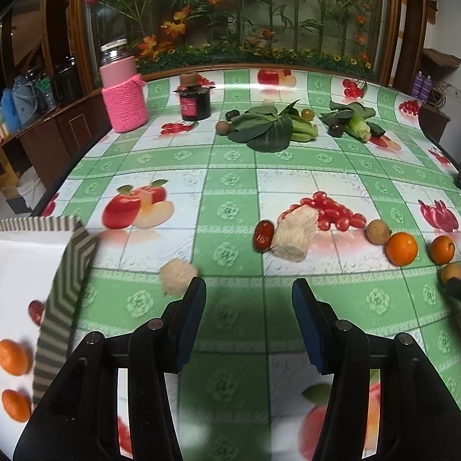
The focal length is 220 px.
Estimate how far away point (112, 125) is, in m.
0.33
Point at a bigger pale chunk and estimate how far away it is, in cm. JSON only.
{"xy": [293, 238], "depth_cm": 16.1}
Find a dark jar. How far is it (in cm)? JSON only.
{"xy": [195, 99], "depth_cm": 32.4}
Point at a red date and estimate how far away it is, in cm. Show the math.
Location: (263, 236)
Edges: (258, 252), (267, 219)
Size in pixels = sqrt((267 - 258)^2 + (252 - 219)^2) = 34 px
Actual size: about 2.8 cm
Distance = focal length * actual size / size in pixels = 220 * 2.8 / 34 = 18.1 cm
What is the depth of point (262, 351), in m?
0.13
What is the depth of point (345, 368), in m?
0.06
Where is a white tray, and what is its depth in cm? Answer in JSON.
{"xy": [63, 284], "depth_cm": 11.9}
